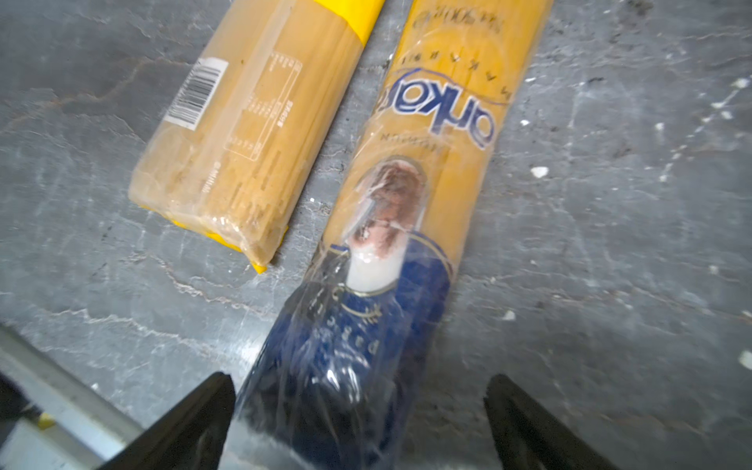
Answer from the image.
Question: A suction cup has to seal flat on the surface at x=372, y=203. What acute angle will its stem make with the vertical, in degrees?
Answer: 17 deg.

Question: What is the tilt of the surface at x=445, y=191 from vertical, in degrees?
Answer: 73 deg.

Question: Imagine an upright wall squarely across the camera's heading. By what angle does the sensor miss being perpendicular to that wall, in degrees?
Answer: 12 deg.

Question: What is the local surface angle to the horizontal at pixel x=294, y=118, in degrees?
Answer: 32 deg.

